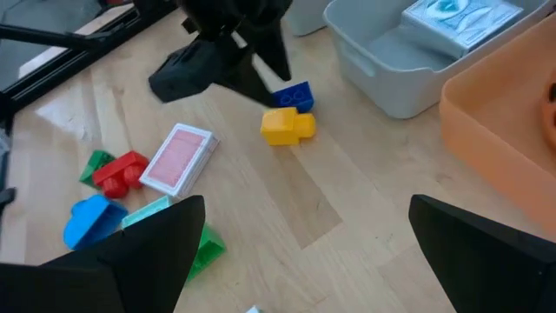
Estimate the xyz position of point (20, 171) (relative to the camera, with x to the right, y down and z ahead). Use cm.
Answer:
(-43.8, 2.3, 47.0)

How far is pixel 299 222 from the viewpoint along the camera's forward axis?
0.921 feet

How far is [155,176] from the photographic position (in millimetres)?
345

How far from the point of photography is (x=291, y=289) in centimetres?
25.2

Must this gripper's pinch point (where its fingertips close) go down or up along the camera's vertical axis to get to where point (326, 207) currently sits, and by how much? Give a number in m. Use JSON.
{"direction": "down", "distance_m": 0.030}

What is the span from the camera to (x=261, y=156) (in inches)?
13.16

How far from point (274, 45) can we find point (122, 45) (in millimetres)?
458

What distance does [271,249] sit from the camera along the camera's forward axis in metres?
0.276

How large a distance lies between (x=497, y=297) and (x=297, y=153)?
0.257m

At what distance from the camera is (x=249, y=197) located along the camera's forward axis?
0.312 m

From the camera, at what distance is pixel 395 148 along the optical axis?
11.31 inches

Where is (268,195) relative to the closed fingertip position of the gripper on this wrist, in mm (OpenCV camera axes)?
(-22, 22, 197)

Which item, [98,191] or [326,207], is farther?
[98,191]

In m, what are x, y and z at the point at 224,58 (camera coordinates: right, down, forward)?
(-0.041, -0.074, 0.208)

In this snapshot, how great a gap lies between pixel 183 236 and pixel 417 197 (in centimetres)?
8.2

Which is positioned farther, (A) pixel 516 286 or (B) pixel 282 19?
(B) pixel 282 19

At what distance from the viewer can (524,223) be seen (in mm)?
222

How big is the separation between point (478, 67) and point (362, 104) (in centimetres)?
11.8

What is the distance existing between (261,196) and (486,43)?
256 millimetres

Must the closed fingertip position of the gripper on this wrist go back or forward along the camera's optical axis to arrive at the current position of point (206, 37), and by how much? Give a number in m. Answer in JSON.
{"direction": "forward", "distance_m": 0.099}

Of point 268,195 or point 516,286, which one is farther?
point 268,195

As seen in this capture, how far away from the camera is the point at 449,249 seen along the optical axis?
0.084 meters

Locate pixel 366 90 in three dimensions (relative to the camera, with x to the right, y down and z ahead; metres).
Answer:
(0.098, -0.076, 0.315)

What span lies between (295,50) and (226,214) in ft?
0.825

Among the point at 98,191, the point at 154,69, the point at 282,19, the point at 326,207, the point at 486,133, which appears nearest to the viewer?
the point at 486,133

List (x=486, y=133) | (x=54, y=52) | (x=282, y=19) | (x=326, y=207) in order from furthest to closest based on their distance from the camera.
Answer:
(x=54, y=52), (x=282, y=19), (x=326, y=207), (x=486, y=133)

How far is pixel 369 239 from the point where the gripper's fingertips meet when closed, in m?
0.169
